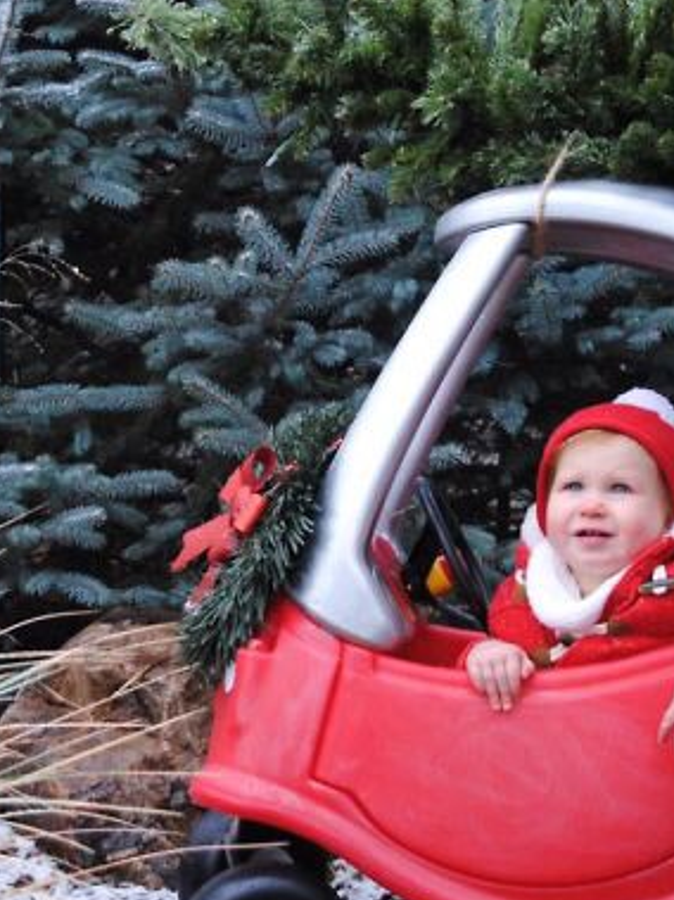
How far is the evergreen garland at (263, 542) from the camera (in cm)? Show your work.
Endpoints: (351, 407), (181, 643)
Physical span ≈ 37.9 cm
Apparent span = √((351 - 181)² + (643 - 407)²) = 291 px
Focal length ≈ 1660 px
Distance from the camera = focal length · physical span / apparent span = 1660 · 37.9 / 291 = 216.2 cm
